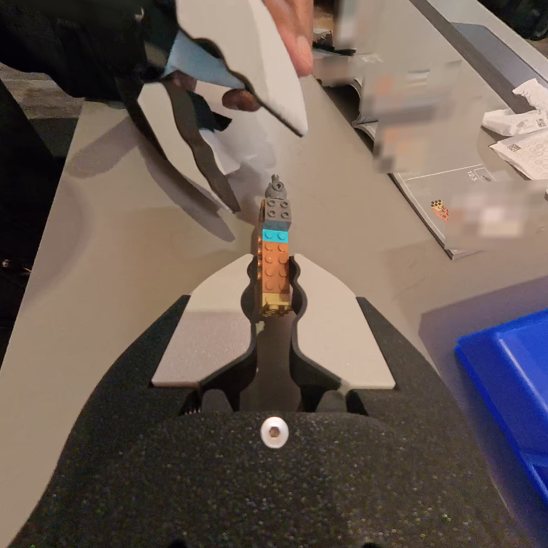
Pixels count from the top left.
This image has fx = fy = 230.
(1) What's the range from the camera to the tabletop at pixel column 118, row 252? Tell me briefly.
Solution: Approximately 7.0 inches.
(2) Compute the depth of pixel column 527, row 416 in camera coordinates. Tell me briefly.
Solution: 4.7 inches from the camera.
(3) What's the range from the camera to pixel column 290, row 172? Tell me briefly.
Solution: The depth is 9.3 inches.
